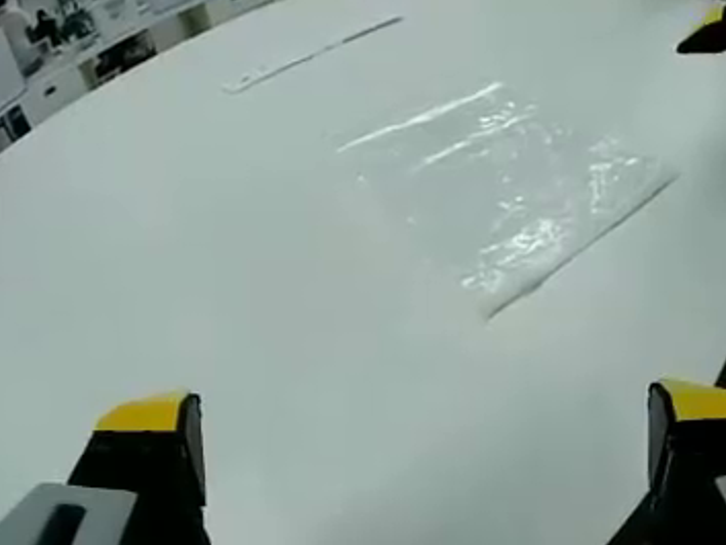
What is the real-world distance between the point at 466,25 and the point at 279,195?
401 millimetres

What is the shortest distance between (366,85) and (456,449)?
0.391m

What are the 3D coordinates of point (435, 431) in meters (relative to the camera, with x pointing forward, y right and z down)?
(0.177, 0.029, 0.070)

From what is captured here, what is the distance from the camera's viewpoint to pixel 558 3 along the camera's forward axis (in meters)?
0.537

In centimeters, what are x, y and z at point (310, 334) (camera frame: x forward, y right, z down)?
(23.1, -2.8, 3.4)

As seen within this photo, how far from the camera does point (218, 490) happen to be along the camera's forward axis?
180 millimetres

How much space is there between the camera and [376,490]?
166 millimetres

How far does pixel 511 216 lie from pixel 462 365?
0.347 feet

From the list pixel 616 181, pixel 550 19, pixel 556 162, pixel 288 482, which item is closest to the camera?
pixel 288 482

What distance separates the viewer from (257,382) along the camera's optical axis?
21.8 cm

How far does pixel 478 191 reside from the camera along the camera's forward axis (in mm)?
274

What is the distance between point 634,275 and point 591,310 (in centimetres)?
3.4

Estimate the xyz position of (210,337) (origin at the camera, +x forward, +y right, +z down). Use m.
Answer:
(0.247, -0.091, 0.041)

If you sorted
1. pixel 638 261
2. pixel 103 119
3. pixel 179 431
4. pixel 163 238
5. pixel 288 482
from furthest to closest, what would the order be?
pixel 103 119 → pixel 163 238 → pixel 638 261 → pixel 288 482 → pixel 179 431

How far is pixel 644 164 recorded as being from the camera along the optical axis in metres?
0.248

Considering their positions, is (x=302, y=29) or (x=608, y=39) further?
(x=302, y=29)

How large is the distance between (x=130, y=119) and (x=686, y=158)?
2.385 ft

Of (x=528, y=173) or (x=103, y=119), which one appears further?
(x=103, y=119)

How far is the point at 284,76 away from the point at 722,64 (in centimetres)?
55.3

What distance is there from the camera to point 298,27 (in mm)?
719

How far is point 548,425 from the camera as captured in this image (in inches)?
6.44

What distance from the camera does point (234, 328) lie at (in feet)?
0.809

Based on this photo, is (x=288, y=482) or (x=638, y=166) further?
(x=638, y=166)
